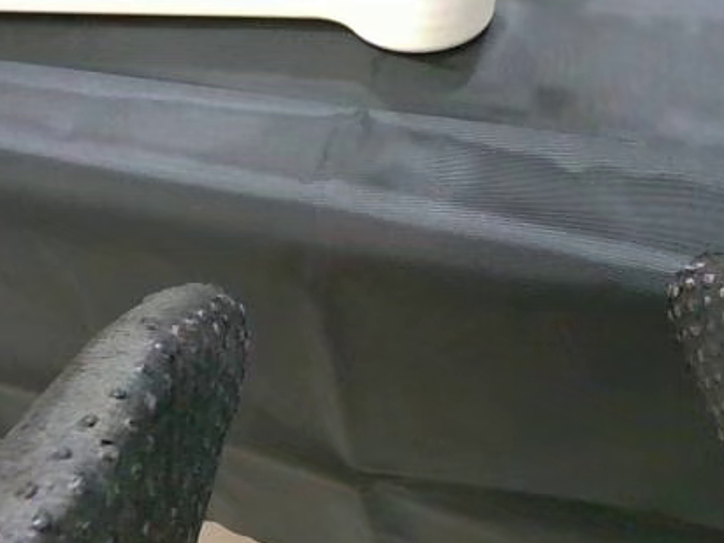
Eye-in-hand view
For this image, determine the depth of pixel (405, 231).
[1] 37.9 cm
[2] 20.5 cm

[2] 20.5 cm

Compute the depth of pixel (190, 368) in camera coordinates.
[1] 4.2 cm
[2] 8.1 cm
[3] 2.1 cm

[2] 8.1 cm

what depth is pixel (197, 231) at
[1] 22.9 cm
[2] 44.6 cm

[1] 22.9 cm

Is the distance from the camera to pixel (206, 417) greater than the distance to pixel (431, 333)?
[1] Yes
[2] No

[2] No

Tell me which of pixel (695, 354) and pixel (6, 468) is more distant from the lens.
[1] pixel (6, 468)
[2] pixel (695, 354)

[2] pixel (695, 354)

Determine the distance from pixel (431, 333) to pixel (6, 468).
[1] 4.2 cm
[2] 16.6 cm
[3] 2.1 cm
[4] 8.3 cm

[2] 16.6 cm

